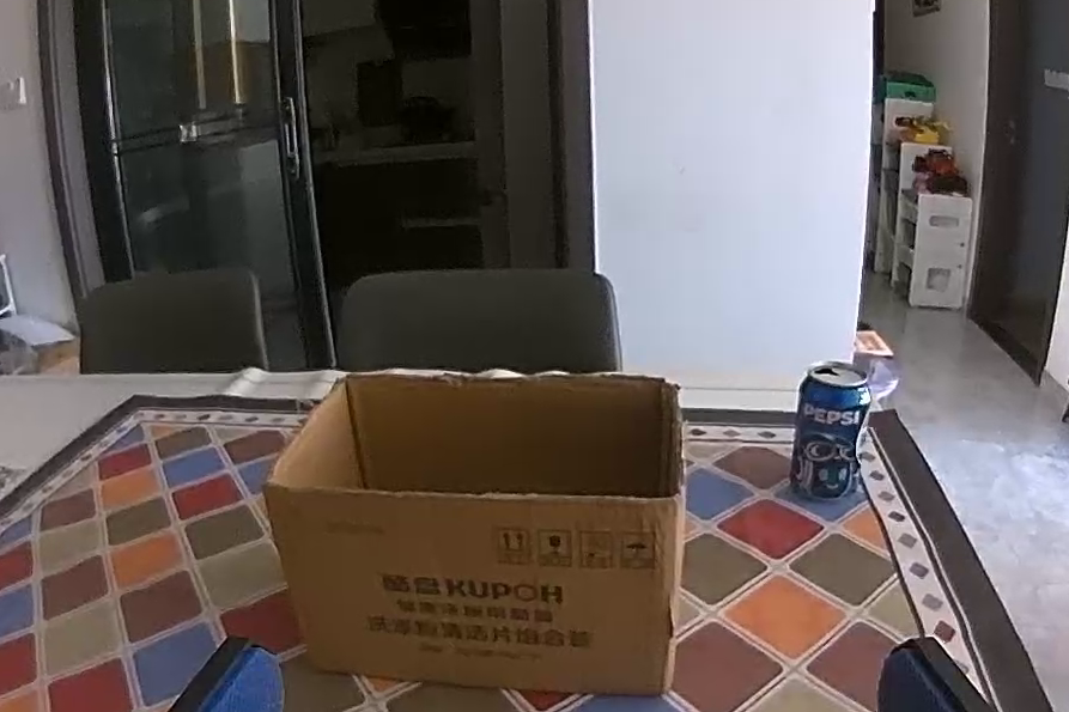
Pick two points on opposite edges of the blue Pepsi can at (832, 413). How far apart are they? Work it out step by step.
Real span ~ 11.7 cm
Edges: (823, 499), (838, 363)
Apparent span = sqrt((838 - 823)**2 + (499 - 363)**2) = 137 px
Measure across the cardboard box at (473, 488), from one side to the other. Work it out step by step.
Real span ~ 20.6 cm
Edges: (472, 684), (475, 375)
Apparent span = sqrt((475 - 472)**2 + (684 - 375)**2) = 309 px
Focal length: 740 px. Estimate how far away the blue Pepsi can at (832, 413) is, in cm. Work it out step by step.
Depth = focal length * real span / apparent span = 740 * 11.7 / 137 = 63.2 cm
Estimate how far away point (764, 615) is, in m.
0.50
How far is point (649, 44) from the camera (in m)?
1.38
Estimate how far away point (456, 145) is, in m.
3.34
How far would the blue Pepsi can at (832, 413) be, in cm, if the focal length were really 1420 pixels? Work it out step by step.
Depth = focal length * real span / apparent span = 1420 * 11.7 / 137 = 121.3 cm
